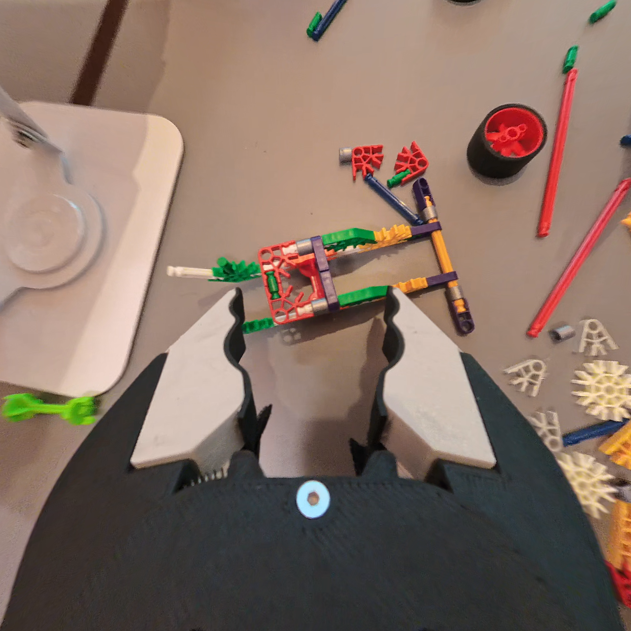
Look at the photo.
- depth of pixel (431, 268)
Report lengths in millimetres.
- 191 millimetres from the camera.
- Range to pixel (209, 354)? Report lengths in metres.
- The camera is 0.088 metres from pixel (209, 354).
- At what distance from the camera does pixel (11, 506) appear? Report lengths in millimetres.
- The camera is 187 millimetres from pixel (11, 506).
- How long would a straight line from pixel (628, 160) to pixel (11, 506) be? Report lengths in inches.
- Around 19.8 inches.
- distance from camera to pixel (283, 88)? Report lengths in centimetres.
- 21.6 centimetres or so.
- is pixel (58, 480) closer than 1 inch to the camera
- Nope
